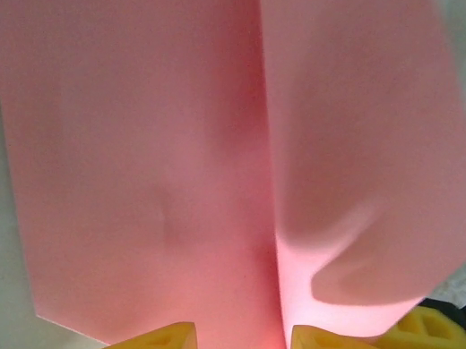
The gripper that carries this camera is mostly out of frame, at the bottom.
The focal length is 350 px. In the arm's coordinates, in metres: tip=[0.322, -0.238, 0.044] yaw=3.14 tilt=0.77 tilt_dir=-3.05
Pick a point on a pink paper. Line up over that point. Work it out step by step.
Pink paper: pixel (134, 98)
Going straight down, the gripper lands at: (195, 305)
Error right in the image ≈ -0.011 m
Error up in the image ≈ 0.061 m
Image right, in the arm's axes = (cos(yaw), sin(yaw)) = (cos(3.14), sin(3.14)) = (-1.000, 0.002)
Image up, in the arm's axes = (-sin(yaw), cos(yaw)) = (-0.002, -1.000)
Move = error right · image right + error up · image up = -0.011 · (-1.000, 0.002) + 0.061 · (-0.002, -1.000) = (0.011, -0.061) m
Goal = tip + move = (0.322, -0.238) + (0.011, -0.061) = (0.333, -0.299) m
Distance to move = √(0.011² + (-0.061)²) = 0.062 m
Already lined up (within 0.02 m)? 0.062 ≥ 0.02, so no
